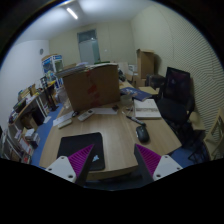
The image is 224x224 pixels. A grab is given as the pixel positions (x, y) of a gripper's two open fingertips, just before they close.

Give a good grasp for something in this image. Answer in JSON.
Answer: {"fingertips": [[134, 132], [150, 136]]}

